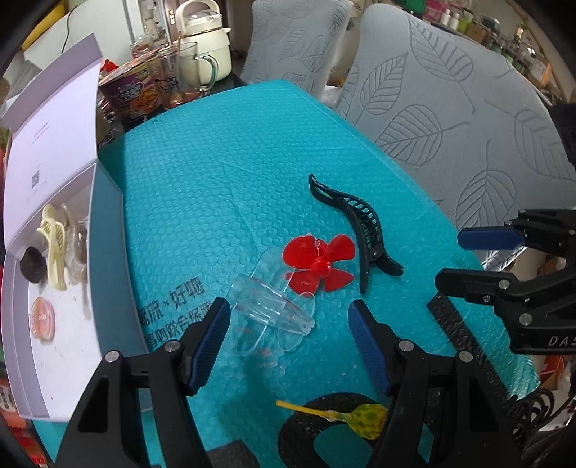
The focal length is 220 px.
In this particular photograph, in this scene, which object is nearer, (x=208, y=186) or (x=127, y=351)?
(x=127, y=351)

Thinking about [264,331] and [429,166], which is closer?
[264,331]

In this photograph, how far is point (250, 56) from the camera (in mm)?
563

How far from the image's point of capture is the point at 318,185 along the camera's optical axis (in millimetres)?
185

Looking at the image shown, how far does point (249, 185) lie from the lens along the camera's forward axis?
0.650 ft

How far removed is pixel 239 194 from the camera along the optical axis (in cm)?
19.4

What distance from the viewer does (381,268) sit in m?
0.163

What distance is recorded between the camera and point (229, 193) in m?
0.195

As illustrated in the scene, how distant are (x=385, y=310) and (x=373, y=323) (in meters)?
0.073

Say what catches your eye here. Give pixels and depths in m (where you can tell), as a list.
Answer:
- yellow-wrapped lollipop (362,419): 0.104 m
- teal bubble-wrap mat (223,151): 0.217 m
- open pale lilac box (65,346)
- small red four-bladed propeller (319,265): 0.141 m
- cream kettle (203,47)
- printed noodle cup (131,94): 0.240 m

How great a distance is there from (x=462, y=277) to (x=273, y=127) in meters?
0.236

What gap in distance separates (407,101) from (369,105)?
68mm

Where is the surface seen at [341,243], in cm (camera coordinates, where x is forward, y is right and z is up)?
(13.5, 3.4, 0.0)

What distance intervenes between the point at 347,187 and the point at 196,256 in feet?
0.488

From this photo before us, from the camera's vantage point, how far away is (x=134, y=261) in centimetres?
16.5

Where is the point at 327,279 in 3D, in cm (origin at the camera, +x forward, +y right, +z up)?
(15.0, 2.8, -2.5)

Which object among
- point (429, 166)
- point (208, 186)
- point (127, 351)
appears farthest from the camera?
point (429, 166)

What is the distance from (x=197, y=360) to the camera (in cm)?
6.9
